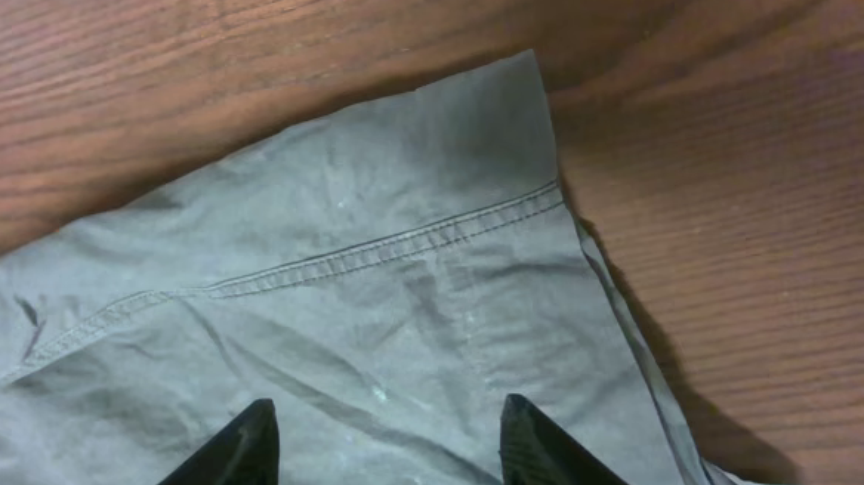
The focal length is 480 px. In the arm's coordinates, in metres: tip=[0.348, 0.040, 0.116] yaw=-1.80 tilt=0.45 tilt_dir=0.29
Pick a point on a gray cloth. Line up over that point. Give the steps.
Gray cloth: at (355, 277)
Where the gripper would land: (451, 325)
Offset right in the image ≈ -0.045 m
Offset up in the image ≈ 0.021 m
Image right, in the arm's axes = (cos(yaw), sin(yaw)) = (cos(-1.80), sin(-1.80)) = (-0.227, -0.974)
Image up, in the arm's axes = (-sin(yaw), cos(yaw)) = (0.974, -0.227)
Move = offset right · image right + offset up · image up = -0.045 · (-0.227, -0.974) + 0.021 · (0.974, -0.227) = (0.031, 0.039) m
Goal = tip + move = (0.348, 0.040) + (0.031, 0.039) = (0.379, 0.079) m
Distance to move = √(0.031² + 0.039²) = 0.050 m
Lined up before the move (within 0.02 m)? 0.050 ≥ 0.02, so no
